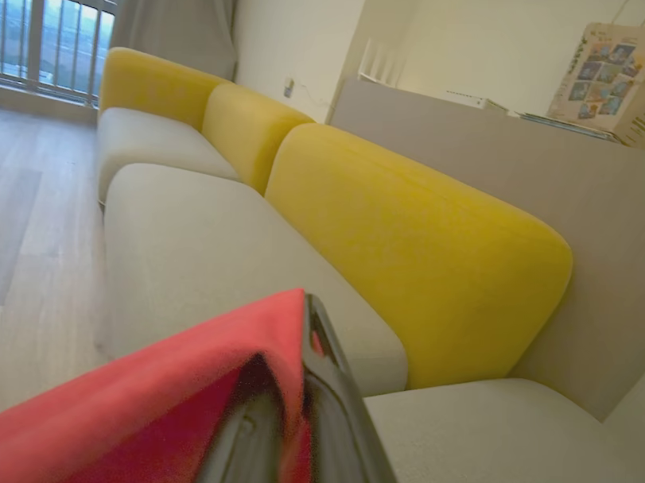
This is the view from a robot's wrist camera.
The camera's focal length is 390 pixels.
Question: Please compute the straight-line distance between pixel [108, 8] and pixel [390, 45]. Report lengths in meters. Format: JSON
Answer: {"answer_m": 2.36}

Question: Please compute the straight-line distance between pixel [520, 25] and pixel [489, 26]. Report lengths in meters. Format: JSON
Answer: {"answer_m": 0.13}

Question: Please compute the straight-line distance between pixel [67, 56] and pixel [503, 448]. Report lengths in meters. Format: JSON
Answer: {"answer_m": 3.67}

